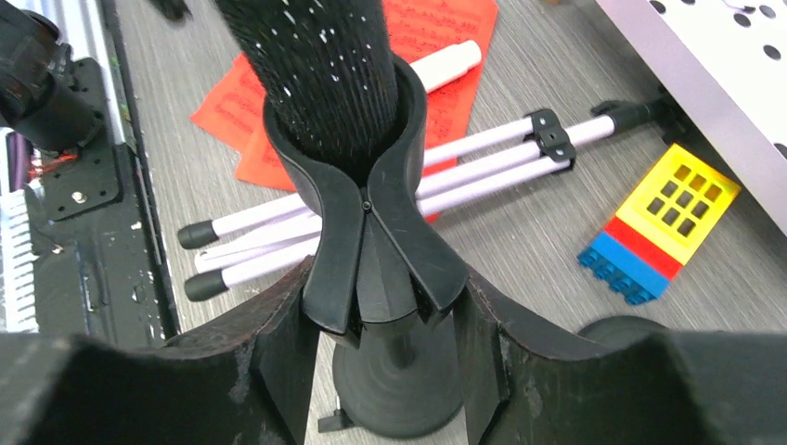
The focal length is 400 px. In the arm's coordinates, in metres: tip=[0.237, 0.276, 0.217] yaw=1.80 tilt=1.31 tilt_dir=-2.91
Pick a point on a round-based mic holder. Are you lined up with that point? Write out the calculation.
Round-based mic holder: at (386, 282)
Going straight down, the gripper lands at: (387, 268)
Error right in the picture ~ 0.001 m
Error up in the picture ~ -0.016 m
Picture right, in the arm's axes = (cos(yaw), sin(yaw)) = (cos(1.80), sin(1.80)) = (-0.227, 0.974)
Picture up, in the arm's axes = (-sin(yaw), cos(yaw)) = (-0.974, -0.227)
Move = error right * picture right + error up * picture up = 0.001 * (-0.227, 0.974) + (-0.016) * (-0.974, -0.227) = (0.015, 0.005) m
New position = tip + move = (0.237, 0.276) + (0.015, 0.005) = (0.252, 0.281) m
Distance to move = sqrt(0.015**2 + 0.005**2) = 0.016 m
Lined up (within 0.02 m)? 0.016 < 0.02, so yes
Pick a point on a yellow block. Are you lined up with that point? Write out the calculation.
Yellow block: at (673, 209)
Going straight down, the gripper lands at: (387, 268)
Error right in the picture ~ 0.232 m
Error up in the picture ~ 0.103 m
Picture right, in the arm's axes = (cos(yaw), sin(yaw)) = (cos(1.80), sin(1.80)) = (-0.227, 0.974)
Picture up, in the arm's axes = (-sin(yaw), cos(yaw)) = (-0.974, -0.227)
Move = error right * picture right + error up * picture up = 0.232 * (-0.227, 0.974) + 0.103 * (-0.974, -0.227) = (-0.153, 0.203) m
New position = tip + move = (0.237, 0.276) + (-0.153, 0.203) = (0.084, 0.479) m
Distance to move = sqrt((-0.153)**2 + 0.203**2) = 0.254 m
Lined up (within 0.02 m)? 0.254 >= 0.02, so no
